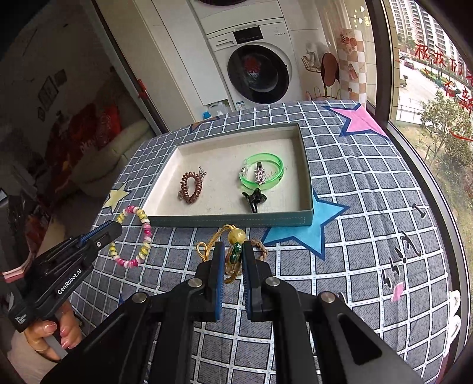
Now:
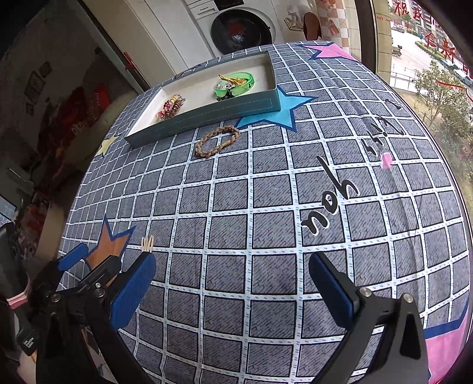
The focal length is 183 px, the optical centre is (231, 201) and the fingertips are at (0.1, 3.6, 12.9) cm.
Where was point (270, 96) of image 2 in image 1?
[305, 215]
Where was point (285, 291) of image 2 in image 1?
out of view
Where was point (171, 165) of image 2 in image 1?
[193, 271]
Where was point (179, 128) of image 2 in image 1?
[201, 225]
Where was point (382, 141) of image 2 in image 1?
[400, 270]
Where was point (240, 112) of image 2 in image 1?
[269, 224]
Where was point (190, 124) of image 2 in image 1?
[214, 224]
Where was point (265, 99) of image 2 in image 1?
[299, 218]
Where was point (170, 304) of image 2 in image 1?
out of view
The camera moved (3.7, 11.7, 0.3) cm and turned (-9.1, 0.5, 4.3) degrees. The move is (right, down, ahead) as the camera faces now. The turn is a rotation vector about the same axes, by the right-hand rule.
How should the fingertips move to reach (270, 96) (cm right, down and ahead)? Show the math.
Same point in image 1: (305, 215)
Lens distortion: too large to triangulate
Depth ≈ 20.8 cm
Right of the camera ≈ 5.2 cm
Down from the camera ≈ -13.9 cm
Offset = (right, down, depth) - fingertips = (5.2, -13.9, 20.8) - (0.1, 3.6, 12.9) = (5.1, -17.5, 7.9) cm
If I closed now, would that point be between the fingertips? no
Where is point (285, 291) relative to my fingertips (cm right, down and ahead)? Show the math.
Same point in image 1: out of view, so can't triangulate
Depth ≈ 13.0 cm
Right of the camera ≈ 4.4 cm
Down from the camera ≈ 7.3 cm
Offset = (right, down, depth) - fingertips = (4.4, 7.3, 13.0) - (0.1, 3.6, 12.9) = (4.3, 3.7, 0.1) cm
If I closed now, would that point be between the fingertips? no
